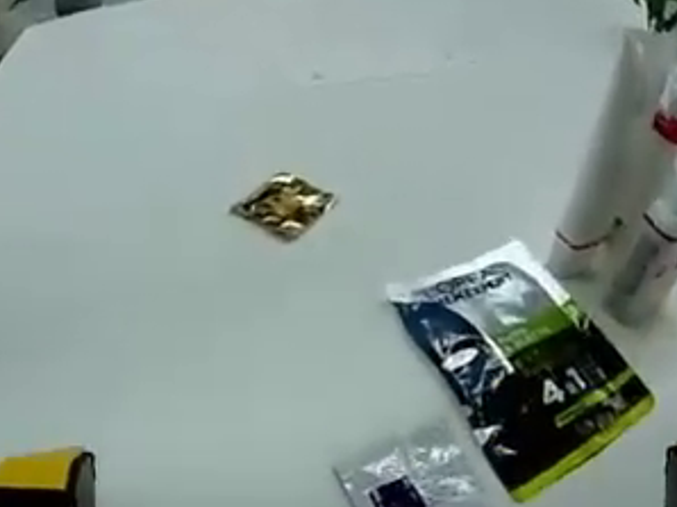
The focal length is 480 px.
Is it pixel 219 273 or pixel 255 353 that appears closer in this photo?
pixel 255 353

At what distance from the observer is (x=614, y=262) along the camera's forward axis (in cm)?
32.6

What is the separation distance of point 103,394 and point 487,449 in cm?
22.3

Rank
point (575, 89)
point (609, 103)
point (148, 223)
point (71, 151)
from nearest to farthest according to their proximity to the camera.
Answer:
point (609, 103) < point (148, 223) < point (71, 151) < point (575, 89)

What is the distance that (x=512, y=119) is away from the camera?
19.89 inches

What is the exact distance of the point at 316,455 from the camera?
0.24 m

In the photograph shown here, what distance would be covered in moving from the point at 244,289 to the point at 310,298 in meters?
0.04

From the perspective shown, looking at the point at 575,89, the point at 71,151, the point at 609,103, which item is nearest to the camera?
the point at 609,103

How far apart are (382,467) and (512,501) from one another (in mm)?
71

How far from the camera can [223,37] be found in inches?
26.55

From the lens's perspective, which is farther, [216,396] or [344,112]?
[344,112]

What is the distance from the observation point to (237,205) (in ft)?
1.24

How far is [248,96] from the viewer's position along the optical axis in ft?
1.72

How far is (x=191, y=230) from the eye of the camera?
0.36m

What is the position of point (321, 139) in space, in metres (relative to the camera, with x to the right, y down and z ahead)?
(-0.017, -0.110, 0.456)

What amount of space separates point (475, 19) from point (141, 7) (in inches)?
26.32

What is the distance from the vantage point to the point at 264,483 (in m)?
0.23

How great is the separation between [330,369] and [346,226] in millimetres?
127

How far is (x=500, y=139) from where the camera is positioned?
1.542 feet

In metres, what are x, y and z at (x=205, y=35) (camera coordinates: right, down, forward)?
(-0.215, -0.340, 0.682)

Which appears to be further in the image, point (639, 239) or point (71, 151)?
point (71, 151)

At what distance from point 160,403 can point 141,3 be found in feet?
3.04

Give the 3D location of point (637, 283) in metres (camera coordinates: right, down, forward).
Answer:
(0.196, 0.021, 0.273)
